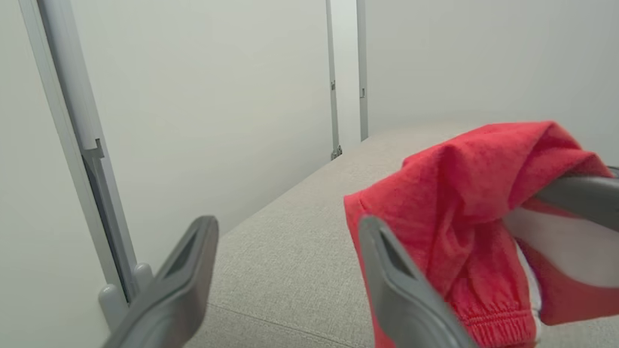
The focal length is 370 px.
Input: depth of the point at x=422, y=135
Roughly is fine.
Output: 40 in
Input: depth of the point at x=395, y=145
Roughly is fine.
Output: 37 in
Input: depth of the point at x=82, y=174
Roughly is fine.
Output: 24 in
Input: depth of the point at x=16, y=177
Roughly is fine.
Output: 20 in
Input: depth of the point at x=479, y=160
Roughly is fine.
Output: 6 in
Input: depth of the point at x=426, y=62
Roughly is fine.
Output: 50 in
